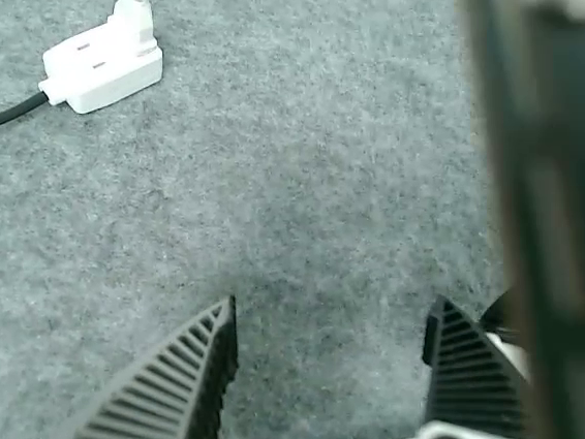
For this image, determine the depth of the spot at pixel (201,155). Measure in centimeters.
23.2 centimeters, roughly.

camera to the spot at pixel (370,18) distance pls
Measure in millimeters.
Maybe 314 millimeters.

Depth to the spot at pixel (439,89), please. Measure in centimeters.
I'd say 30.2 centimeters.

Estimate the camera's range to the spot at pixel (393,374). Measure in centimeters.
That's 20.9 centimeters.

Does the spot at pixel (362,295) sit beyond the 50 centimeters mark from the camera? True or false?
False

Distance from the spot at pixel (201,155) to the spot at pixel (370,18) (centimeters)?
Roughly 16.3 centimeters in a straight line.

